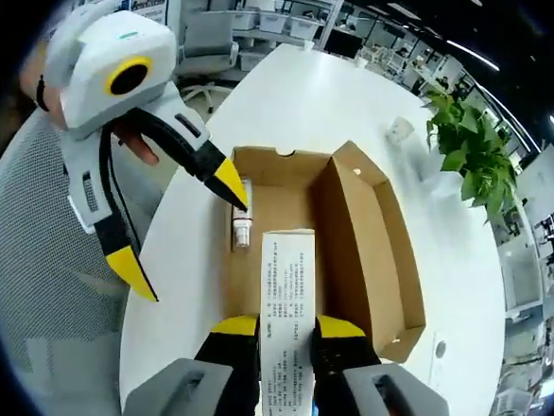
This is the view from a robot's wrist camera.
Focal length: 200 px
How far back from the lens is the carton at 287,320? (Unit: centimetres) 8.7 cm
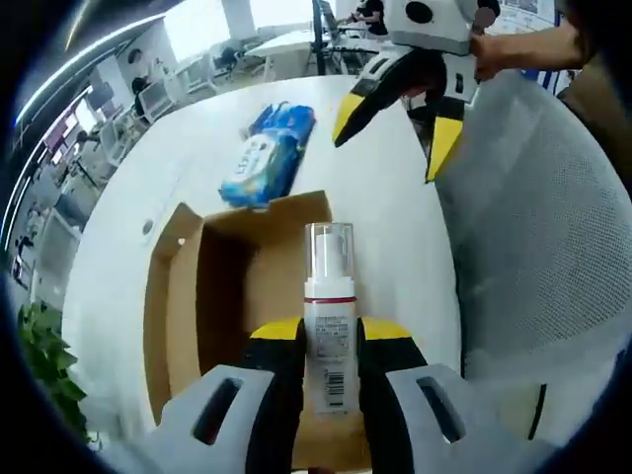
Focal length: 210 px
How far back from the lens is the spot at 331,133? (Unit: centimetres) 43.3 cm
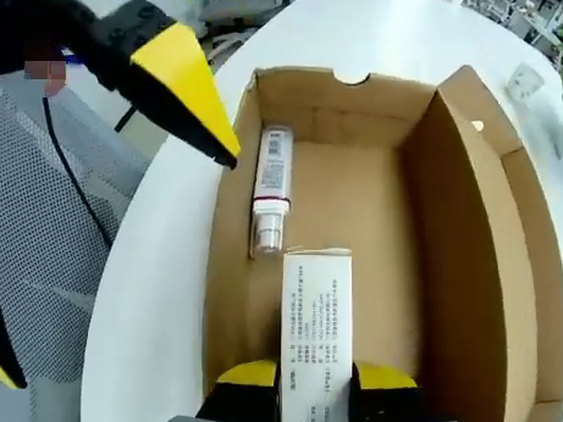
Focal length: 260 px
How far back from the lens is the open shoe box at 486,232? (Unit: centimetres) 12.1 cm
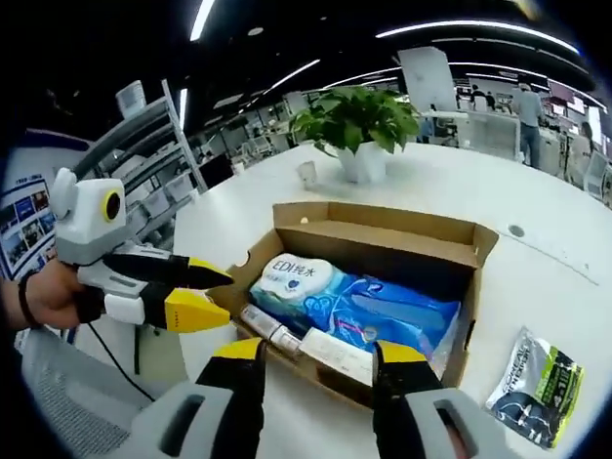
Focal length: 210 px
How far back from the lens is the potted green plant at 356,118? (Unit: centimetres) 47.6 cm
